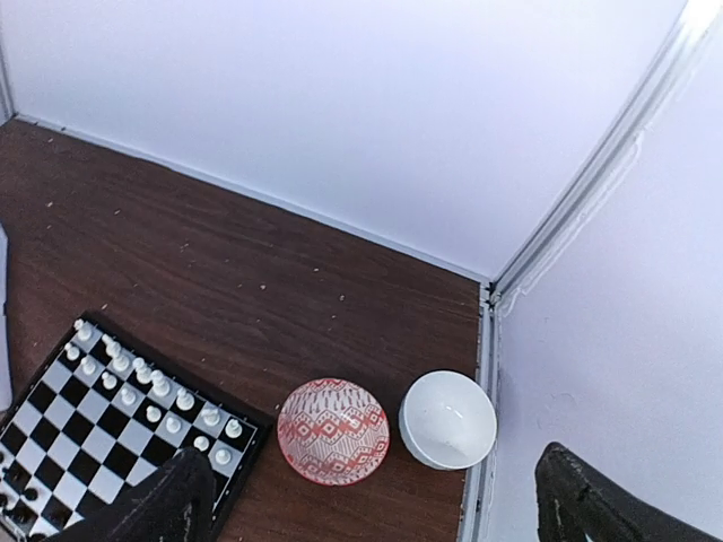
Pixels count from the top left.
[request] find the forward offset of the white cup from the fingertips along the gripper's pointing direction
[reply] 26.0 cm.
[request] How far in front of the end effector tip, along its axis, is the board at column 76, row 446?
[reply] 13.2 cm.
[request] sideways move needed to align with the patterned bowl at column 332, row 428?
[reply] 4.2 cm left.
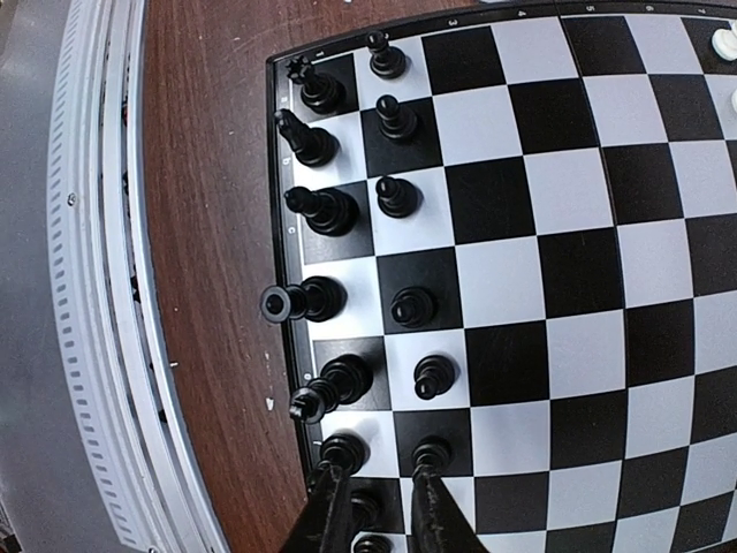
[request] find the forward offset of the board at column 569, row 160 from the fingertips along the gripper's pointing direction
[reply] 7.8 cm.
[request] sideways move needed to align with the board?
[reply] 7.3 cm right.
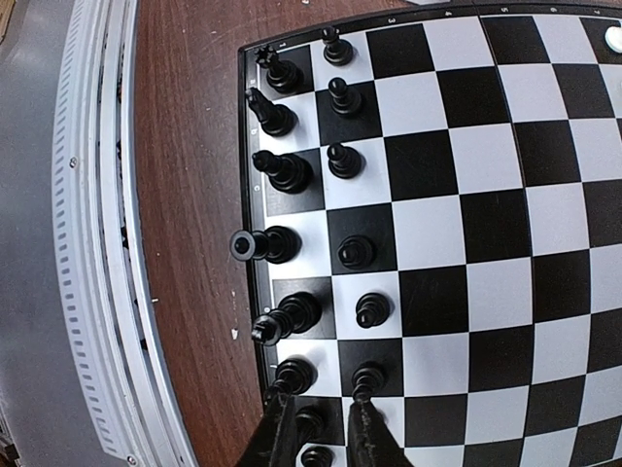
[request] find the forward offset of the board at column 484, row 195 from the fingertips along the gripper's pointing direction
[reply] 6.9 cm.
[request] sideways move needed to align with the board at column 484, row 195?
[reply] 7.4 cm right.
